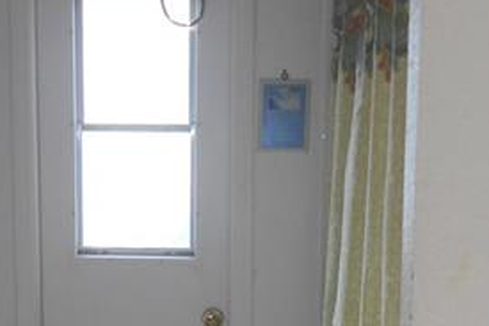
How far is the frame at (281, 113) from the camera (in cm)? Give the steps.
Edge pixels: (285, 75), (283, 151)
Actual size ≈ 22.6 cm
Size in the image = √((285 − 283)² + (151 − 75)²) = 76 px
Focal length ≈ 1020 px
Distance = focal length × actual size ÷ size in the image = 1020 × 22.6 ÷ 76 = 303.3 cm
